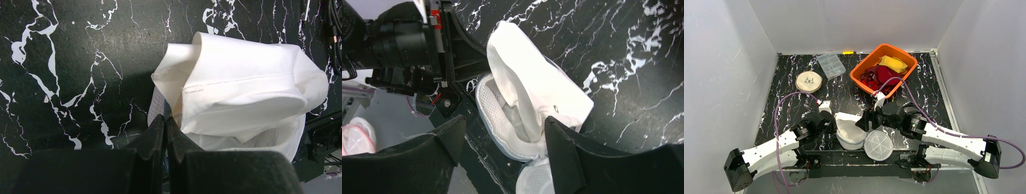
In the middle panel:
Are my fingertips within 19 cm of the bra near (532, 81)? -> Yes
